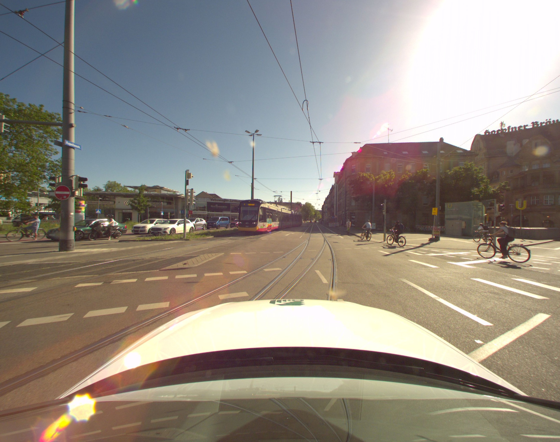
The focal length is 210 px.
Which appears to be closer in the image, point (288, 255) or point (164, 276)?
point (164, 276)

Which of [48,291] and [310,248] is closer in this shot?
[48,291]

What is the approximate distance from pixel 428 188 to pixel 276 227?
30.6 metres

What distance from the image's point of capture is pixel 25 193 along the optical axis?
30693mm

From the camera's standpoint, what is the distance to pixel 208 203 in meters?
57.1

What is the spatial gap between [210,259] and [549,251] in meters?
20.7

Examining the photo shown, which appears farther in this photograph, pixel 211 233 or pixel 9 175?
pixel 9 175

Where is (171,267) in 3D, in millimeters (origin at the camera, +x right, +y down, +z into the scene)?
(-3605, 1520, 6721)

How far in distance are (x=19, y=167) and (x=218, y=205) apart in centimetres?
3517

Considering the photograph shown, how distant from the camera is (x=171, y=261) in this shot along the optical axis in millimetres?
8476

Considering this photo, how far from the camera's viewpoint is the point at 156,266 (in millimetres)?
7024

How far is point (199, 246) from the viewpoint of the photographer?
12.3 meters

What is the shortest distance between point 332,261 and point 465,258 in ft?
20.9

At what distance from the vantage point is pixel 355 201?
129ft

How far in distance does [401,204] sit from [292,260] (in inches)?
1460

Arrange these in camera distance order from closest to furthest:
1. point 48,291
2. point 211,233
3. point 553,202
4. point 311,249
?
point 48,291 → point 311,249 → point 211,233 → point 553,202

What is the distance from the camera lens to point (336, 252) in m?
10.9

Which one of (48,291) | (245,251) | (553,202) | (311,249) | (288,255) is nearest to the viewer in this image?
(48,291)

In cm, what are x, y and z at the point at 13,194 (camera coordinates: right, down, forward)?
(-3575, -323, 2771)

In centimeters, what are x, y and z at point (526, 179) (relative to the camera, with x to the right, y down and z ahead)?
(4943, -800, 4267)

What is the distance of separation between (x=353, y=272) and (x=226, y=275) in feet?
12.6

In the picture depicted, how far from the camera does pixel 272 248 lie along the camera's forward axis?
11750mm

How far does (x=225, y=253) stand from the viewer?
9916 mm
